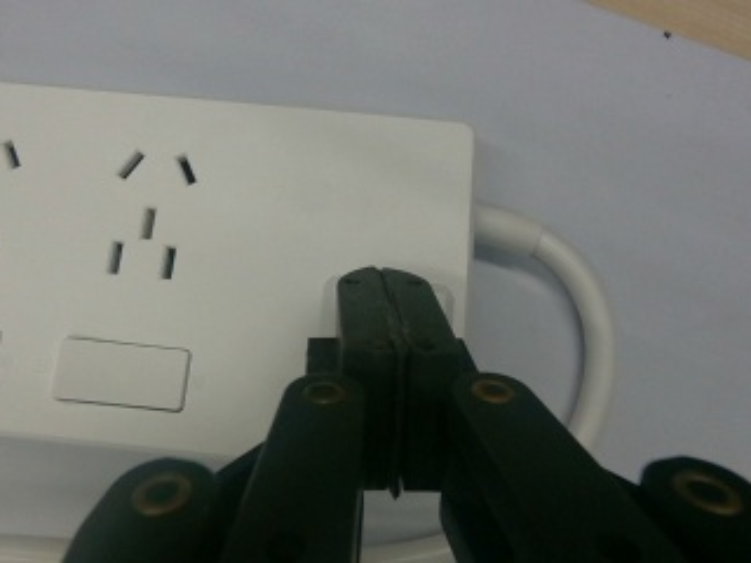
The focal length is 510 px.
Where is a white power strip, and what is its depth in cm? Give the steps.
Position in the image: (99, 240)
Edge pixels: (130, 445), (160, 99)
Size in pixels = sqrt((160 - 130)**2 + (445 - 99)**2) = 347 px
Real size ~ 8.3 cm
Distance = focal length * real size / size in pixels = 510 * 8.3 / 347 = 12.2 cm
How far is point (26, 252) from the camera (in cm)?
12.0
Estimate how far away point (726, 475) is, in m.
0.059
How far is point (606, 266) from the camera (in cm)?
14.0
